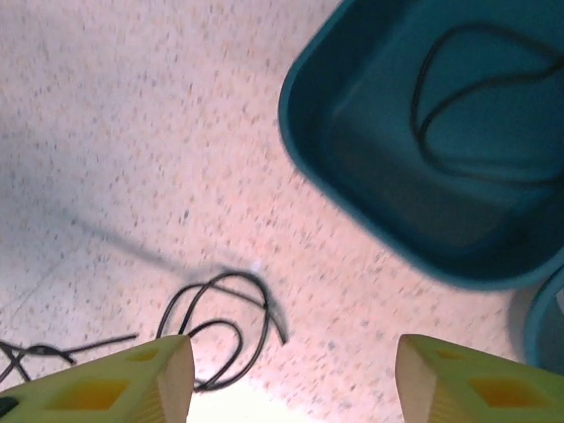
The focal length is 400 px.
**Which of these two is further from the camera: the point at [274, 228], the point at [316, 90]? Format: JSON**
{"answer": "point at [274, 228]"}

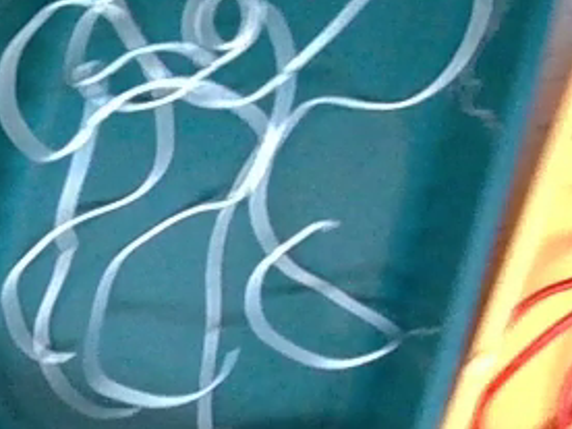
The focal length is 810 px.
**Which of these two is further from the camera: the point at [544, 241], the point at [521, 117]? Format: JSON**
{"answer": "point at [544, 241]"}

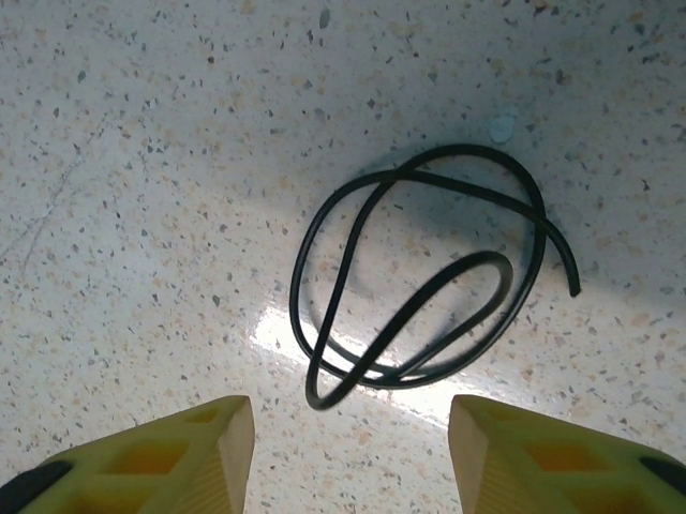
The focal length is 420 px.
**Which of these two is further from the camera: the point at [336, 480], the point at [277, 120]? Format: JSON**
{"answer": "point at [336, 480]"}

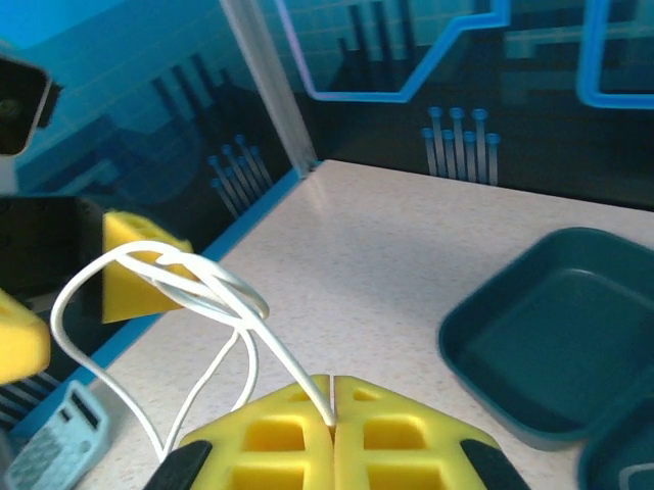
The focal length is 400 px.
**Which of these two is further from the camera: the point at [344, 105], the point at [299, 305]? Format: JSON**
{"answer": "point at [344, 105]"}

